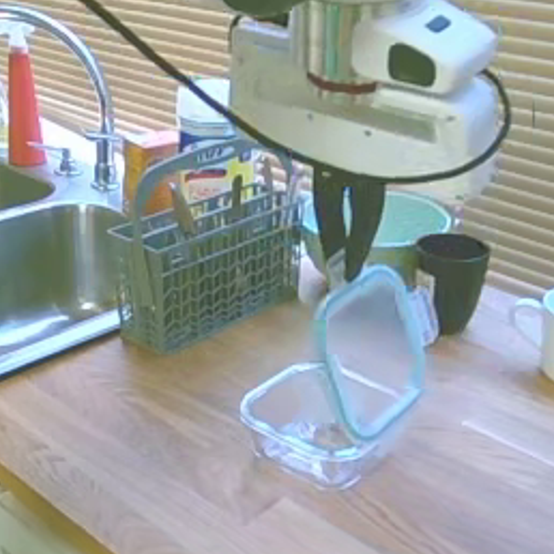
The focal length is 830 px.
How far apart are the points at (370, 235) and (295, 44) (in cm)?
15.7
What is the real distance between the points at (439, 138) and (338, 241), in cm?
13.2
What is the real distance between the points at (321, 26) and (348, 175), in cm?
11.8
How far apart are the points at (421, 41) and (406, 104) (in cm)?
4.7
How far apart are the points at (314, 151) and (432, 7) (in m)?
0.13
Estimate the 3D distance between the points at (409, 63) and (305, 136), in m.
0.11
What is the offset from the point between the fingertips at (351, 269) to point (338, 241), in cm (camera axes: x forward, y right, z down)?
-2.4, -1.2, -1.9
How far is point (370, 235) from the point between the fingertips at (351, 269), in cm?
4.0
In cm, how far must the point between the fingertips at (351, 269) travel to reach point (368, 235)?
4.2
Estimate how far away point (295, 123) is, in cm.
58.7
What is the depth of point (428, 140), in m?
0.53
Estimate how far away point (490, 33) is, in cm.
50.5
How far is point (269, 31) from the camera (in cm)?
57.5
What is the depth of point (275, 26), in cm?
57.1
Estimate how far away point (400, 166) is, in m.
0.55
